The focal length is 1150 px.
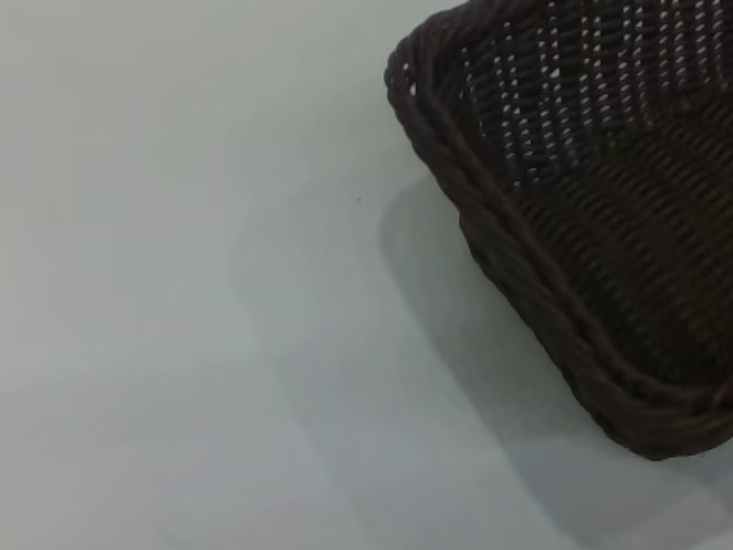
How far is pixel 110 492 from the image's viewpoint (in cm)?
46.3

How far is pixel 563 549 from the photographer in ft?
1.415

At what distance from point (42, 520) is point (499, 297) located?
0.678 feet

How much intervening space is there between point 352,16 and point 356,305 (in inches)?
7.39

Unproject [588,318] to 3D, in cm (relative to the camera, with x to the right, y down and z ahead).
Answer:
(7.7, 1.5, 39.7)

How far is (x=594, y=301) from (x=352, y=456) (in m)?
0.117

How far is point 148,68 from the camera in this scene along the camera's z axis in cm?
60.4

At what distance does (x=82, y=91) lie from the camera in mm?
597

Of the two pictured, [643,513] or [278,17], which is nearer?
[643,513]

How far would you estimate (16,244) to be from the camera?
1.777 feet

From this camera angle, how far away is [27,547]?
452mm

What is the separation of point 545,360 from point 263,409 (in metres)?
0.119

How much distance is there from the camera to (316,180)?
55.1 cm

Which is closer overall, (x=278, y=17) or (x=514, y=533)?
(x=514, y=533)

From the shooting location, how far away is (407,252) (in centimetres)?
52.1

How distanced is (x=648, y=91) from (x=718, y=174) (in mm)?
51

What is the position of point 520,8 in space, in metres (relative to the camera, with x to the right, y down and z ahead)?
(0.062, -0.107, 0.466)

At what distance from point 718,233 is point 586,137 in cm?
7.6

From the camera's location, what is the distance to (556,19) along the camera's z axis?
47.8cm

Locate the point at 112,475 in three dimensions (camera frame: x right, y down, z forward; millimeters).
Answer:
(-100, 80, 467)
